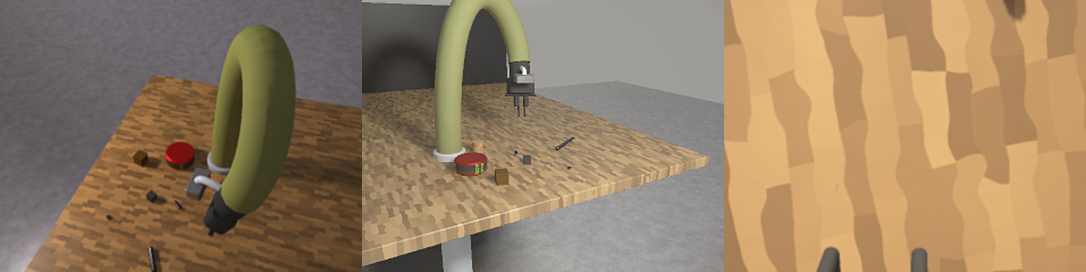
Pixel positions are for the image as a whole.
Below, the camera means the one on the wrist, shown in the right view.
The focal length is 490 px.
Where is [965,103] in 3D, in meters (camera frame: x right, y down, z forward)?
(0.024, -0.013, 0.199)

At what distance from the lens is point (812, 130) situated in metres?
0.196

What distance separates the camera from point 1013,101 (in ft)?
0.655

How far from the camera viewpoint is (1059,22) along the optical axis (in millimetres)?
201

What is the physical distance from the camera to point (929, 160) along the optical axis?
0.197 meters

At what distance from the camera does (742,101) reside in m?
0.196

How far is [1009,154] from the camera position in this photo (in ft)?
0.652

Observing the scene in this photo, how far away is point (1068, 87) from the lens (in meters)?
0.201

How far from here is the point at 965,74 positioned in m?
0.199

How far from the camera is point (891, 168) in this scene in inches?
7.75

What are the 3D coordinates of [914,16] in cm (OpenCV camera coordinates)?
(0.4, -4.7, 19.9)
